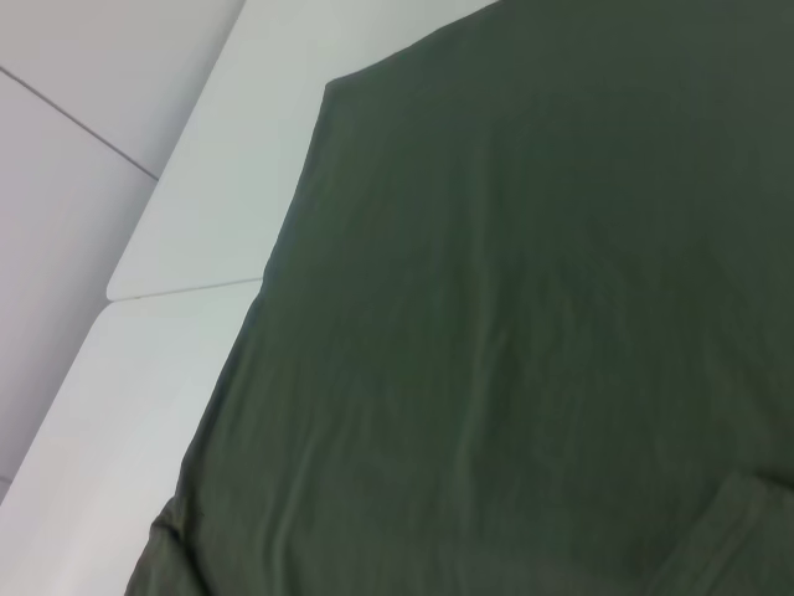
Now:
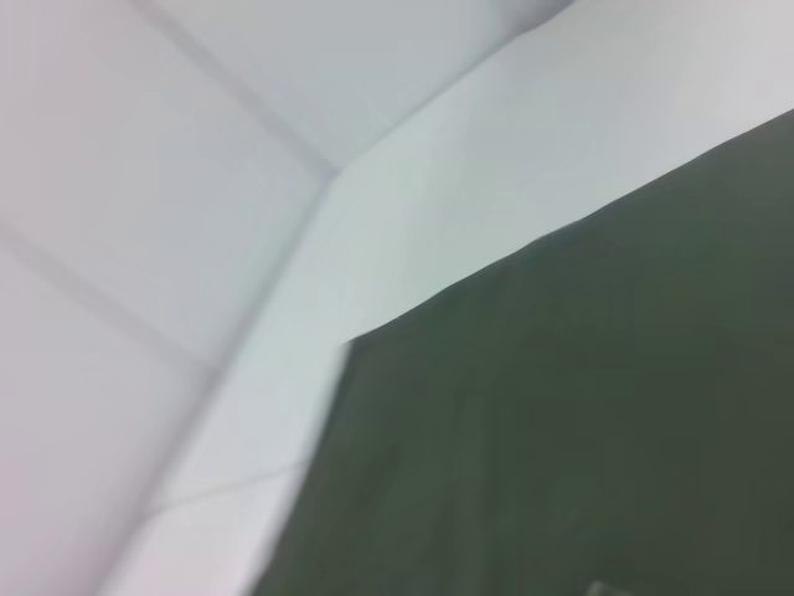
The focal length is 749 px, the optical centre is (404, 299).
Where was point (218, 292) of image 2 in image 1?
[141, 78]
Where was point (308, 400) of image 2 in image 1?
[251, 216]
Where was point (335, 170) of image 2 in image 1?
out of view
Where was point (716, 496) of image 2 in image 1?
[707, 378]
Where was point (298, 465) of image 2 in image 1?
[243, 287]
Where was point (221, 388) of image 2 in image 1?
[147, 187]
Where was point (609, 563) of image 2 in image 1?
[587, 432]
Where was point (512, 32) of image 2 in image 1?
out of view
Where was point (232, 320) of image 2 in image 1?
[157, 113]
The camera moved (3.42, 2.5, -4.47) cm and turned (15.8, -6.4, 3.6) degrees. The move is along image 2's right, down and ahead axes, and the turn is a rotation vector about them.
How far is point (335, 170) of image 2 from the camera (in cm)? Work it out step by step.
Same point in image 1: out of view, so can't triangulate
Depth by eye ≈ 119.8 cm
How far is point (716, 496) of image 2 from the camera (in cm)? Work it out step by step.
Same point in image 1: (707, 378)
Lens distortion: small
Without the rotation = (707, 378) rotated by (-15.8, 6.4, -3.6) degrees = (848, 585)
Parallax in x = 848 - 716 = 132 px
Pixels from centre = 848 - 404 = 444 px
Depth = (focal length * move right - pixels from centre * move ahead) / parallax = (749 * 3.42 - 444 * (-4.47)) / 132 = (2561.58 - (-1984.68)) / 132 = 4546.26 / 132 = 34.4 cm
